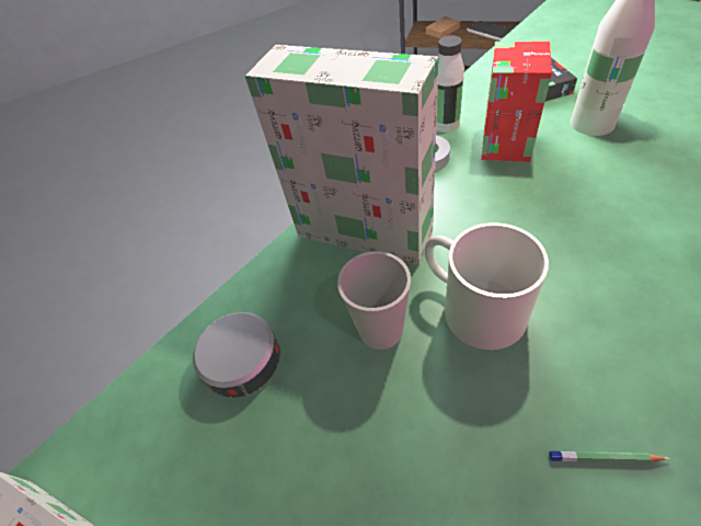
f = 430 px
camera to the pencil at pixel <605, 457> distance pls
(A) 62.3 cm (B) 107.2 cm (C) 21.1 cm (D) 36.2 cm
D

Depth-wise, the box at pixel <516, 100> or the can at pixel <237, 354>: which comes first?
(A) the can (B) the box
A

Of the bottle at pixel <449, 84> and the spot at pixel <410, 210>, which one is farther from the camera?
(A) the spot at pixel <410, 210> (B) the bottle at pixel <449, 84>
B

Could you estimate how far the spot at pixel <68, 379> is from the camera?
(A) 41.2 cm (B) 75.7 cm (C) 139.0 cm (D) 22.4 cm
C

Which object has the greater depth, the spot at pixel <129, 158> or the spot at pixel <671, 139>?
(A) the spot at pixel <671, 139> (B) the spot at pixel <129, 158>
B

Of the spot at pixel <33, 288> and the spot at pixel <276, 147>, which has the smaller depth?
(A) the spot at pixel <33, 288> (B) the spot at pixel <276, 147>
B

